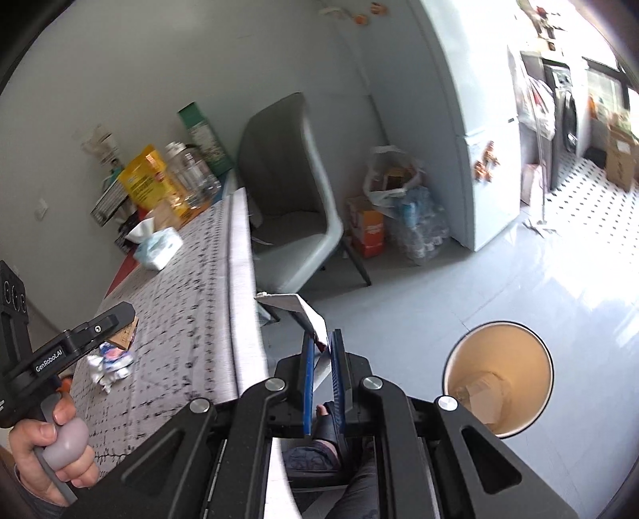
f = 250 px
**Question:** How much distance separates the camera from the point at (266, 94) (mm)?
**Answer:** around 831 millimetres

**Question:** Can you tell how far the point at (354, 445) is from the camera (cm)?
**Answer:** around 63.1 centimetres

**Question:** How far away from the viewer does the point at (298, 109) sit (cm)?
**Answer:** around 63.6 centimetres

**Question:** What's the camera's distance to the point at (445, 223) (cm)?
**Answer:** around 103.1 centimetres

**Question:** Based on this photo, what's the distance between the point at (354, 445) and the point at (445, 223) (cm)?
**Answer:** around 99.9 centimetres

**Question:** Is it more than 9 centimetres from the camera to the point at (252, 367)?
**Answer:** yes

